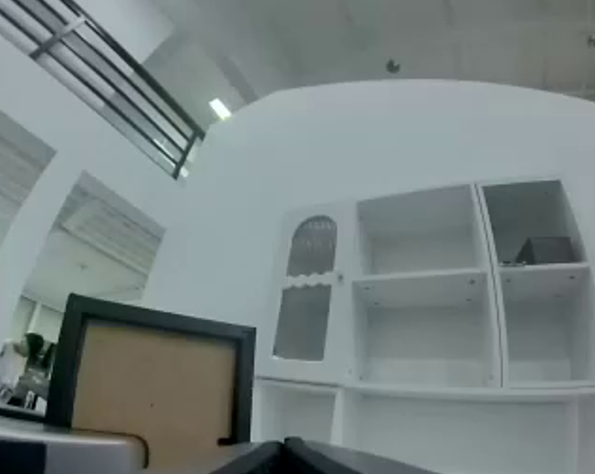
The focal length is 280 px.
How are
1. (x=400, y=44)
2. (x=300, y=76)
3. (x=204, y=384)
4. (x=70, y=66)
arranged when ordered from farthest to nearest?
(x=300, y=76) → (x=400, y=44) → (x=70, y=66) → (x=204, y=384)

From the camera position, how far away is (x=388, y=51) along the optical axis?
11.380ft

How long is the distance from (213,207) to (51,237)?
2288mm

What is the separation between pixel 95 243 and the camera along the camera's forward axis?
2.777 m

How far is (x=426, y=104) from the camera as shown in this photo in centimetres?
166.1

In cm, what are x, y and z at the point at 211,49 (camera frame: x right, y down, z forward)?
(-112.2, -262.1, 362.4)

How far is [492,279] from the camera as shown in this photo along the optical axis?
686mm

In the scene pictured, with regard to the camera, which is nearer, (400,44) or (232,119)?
(232,119)

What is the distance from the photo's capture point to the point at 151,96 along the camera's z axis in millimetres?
2749

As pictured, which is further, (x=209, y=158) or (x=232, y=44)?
(x=232, y=44)

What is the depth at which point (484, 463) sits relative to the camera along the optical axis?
582mm

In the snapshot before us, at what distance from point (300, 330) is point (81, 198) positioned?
92.87 inches

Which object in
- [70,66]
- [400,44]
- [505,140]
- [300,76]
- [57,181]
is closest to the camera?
[505,140]

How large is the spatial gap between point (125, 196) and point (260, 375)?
5.993 feet

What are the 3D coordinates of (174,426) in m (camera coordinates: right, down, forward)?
(-0.067, 0.101, 0.124)

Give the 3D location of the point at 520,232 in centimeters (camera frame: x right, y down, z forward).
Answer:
(79.9, -4.9, 89.8)

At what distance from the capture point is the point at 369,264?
109.3cm

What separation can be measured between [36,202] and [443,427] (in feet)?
7.639

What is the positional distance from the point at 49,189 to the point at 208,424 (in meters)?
2.083

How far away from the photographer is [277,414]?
2.821 ft

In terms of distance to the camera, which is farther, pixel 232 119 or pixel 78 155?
pixel 232 119

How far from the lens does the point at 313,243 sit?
1.032 metres

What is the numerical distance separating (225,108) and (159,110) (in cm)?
136.5
